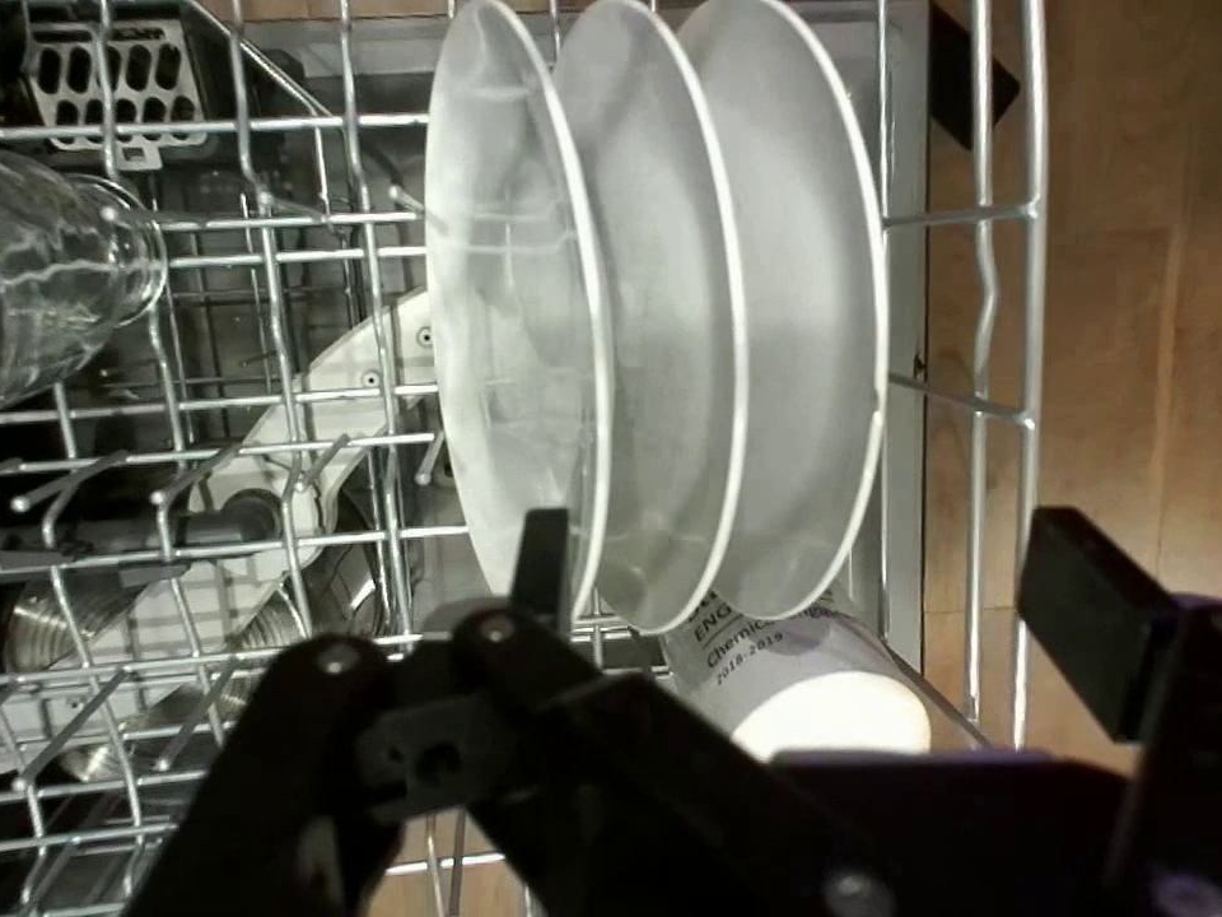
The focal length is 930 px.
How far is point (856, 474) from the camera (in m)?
0.238
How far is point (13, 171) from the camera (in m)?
0.273
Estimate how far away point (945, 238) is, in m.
1.000
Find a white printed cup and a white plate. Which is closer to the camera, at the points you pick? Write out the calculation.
White printed cup: at (794, 683), depth: about 32.1 cm
White plate: at (783, 112), depth: about 25.2 cm
Depths: 25.2 < 32.1
Answer: white plate
